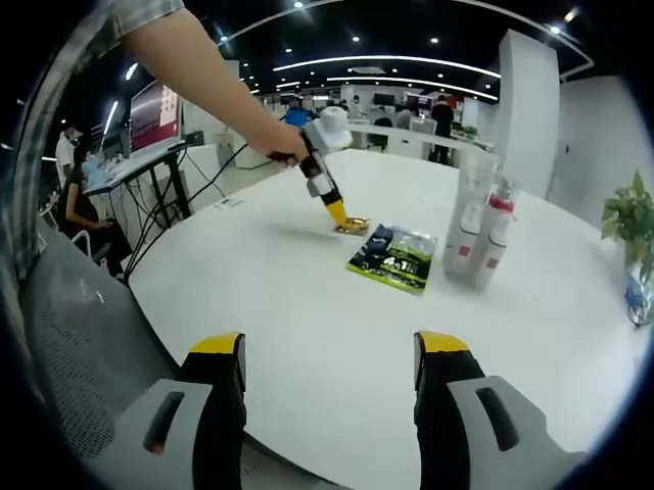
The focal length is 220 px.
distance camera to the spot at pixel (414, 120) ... 289.4 cm
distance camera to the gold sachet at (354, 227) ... 40.9 cm
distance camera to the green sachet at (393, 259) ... 32.0 cm
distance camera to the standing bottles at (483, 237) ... 23.4 cm
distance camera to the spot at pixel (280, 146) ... 29.3 cm
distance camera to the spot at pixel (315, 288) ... 27.9 cm
